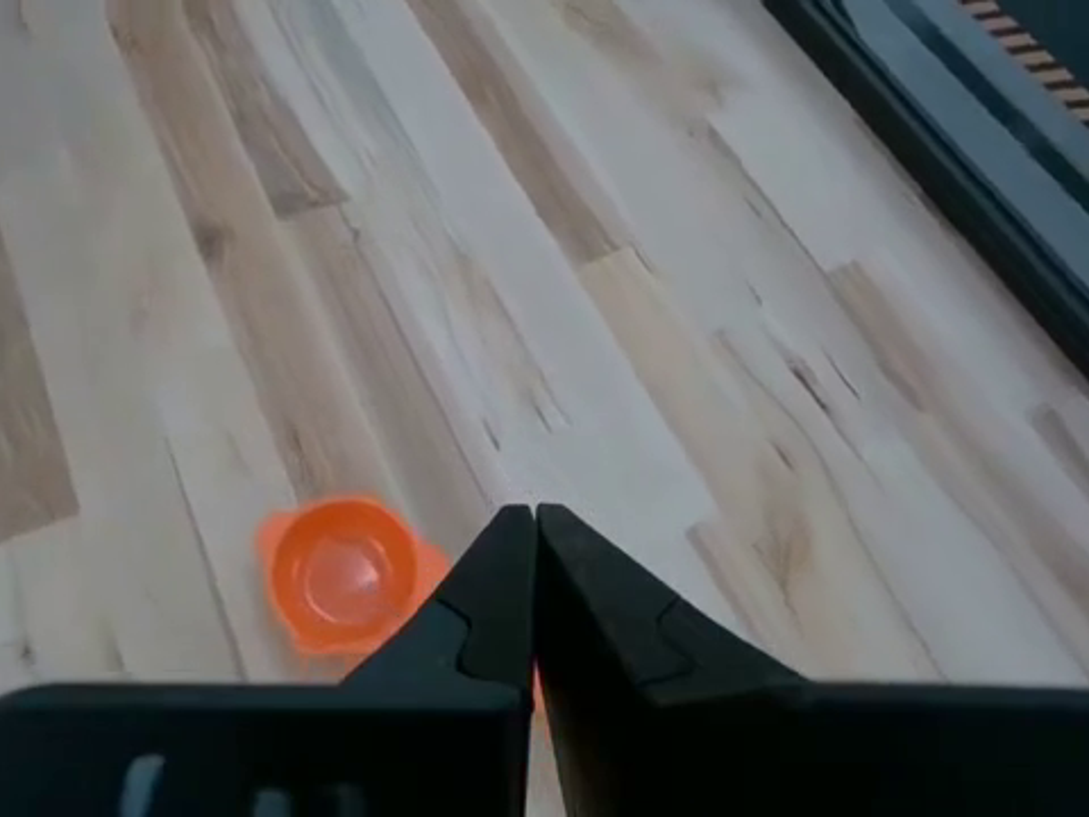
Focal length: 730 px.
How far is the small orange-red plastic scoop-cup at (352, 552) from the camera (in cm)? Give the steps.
True span ≈ 6.0 cm
Opposite edges: (283, 622), (392, 513)
Apparent span = √((392 - 283)² + (622 - 513)²) = 154 px
Depth = focal length · true span / apparent span = 730 · 6.0 / 154 = 28.4 cm
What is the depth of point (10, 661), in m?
0.292
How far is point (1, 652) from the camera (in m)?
0.293
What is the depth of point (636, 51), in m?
0.463
